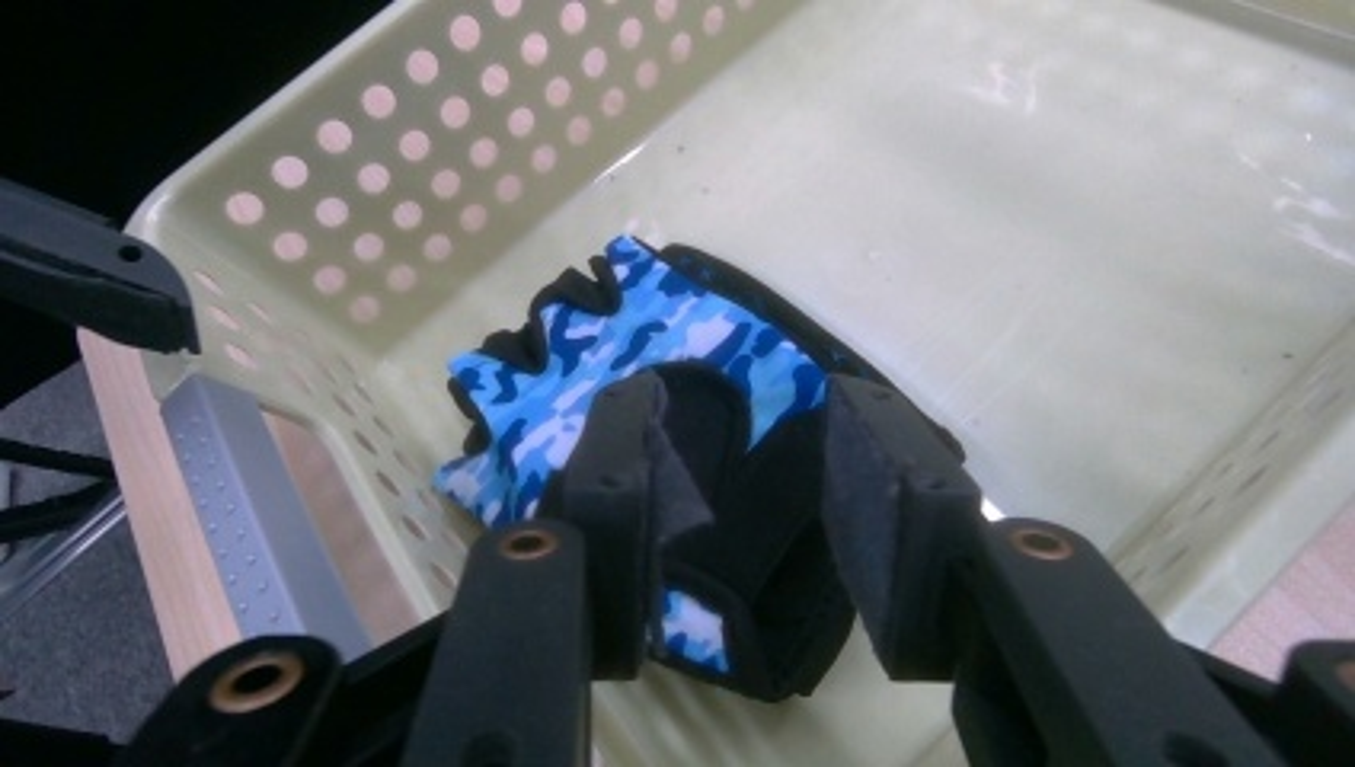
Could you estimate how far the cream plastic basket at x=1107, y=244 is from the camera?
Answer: 177 millimeters.
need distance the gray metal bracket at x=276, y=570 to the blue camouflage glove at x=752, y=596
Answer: 85 millimeters.
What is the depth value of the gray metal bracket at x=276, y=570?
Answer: 112 millimeters.
